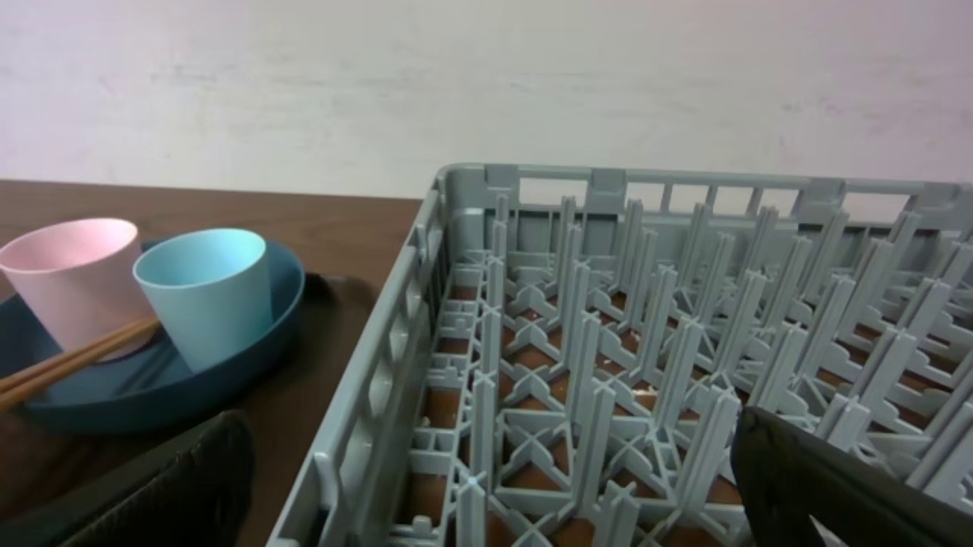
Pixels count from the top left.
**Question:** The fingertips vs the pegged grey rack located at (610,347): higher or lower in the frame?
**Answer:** lower

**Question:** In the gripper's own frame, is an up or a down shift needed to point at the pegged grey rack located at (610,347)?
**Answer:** down

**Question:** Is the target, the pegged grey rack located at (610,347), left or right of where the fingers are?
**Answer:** right

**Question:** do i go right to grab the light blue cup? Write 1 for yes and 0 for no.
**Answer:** 0

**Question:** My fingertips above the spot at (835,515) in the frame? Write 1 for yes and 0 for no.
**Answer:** 1

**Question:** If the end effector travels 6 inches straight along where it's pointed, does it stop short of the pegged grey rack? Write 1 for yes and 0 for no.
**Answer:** 1

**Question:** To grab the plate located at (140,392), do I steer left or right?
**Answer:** left

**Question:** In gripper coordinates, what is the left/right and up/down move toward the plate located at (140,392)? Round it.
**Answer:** 7 inches to the left; 4 inches down

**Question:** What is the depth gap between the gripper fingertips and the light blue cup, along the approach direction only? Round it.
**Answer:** approx. 9 inches

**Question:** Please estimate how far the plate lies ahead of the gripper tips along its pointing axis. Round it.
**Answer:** approx. 6 inches

